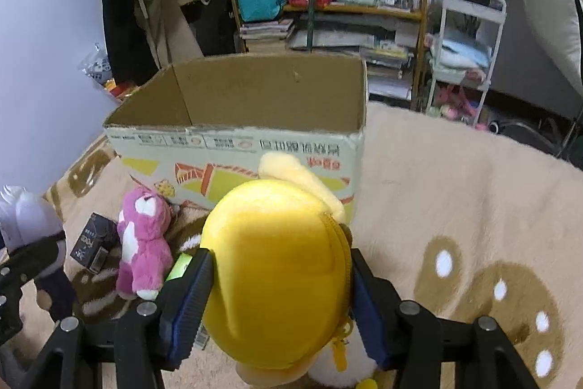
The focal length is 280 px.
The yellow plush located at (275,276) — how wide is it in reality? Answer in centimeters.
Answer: I'd say 5.4 centimeters.
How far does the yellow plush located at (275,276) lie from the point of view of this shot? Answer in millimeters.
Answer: The camera is 101 millimeters from the yellow plush located at (275,276).
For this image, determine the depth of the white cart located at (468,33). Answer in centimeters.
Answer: About 71.9 centimeters.
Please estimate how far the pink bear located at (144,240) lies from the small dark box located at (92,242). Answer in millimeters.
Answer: 89 millimeters
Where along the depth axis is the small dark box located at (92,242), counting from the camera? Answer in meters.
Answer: It's roughly 0.257 meters from the lens.
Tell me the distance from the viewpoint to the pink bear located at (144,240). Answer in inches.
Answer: Roughly 9.2 inches from the viewpoint.
